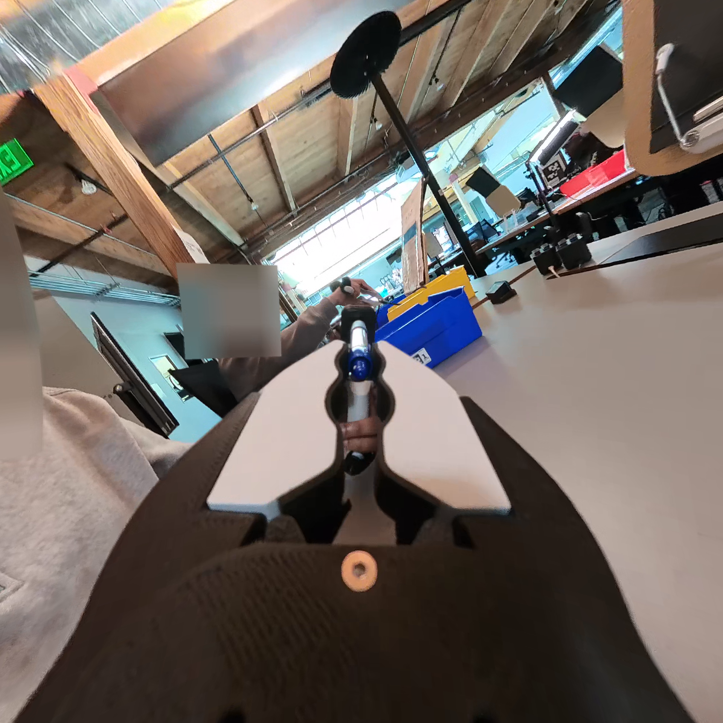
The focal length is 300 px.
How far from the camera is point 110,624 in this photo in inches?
1.85

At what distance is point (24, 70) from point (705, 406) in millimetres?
2539

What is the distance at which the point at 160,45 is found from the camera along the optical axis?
1831 mm

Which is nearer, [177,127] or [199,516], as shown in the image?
[199,516]

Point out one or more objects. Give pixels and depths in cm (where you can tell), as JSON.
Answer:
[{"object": "blue pen", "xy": [359, 365], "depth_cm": 12.5}, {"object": "blue bin", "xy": [430, 332], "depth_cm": 56.6}, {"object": "yellow bin", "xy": [438, 285]}]

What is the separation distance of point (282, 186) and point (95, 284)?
2.924 meters

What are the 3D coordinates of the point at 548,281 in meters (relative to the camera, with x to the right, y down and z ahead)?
(0.397, -0.169, 0.642)

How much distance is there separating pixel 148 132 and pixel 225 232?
3163mm

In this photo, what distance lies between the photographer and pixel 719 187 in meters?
2.058

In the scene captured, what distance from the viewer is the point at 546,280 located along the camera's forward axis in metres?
0.662

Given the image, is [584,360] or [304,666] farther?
[584,360]

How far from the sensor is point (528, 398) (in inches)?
12.53

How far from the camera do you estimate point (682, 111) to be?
263mm

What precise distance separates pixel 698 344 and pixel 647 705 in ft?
1.044

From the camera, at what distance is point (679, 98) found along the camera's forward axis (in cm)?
26.3

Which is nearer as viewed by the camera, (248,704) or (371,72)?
(248,704)

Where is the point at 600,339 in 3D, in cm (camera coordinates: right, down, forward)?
(26.4, -2.4, 33.5)

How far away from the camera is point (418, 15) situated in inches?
137.80
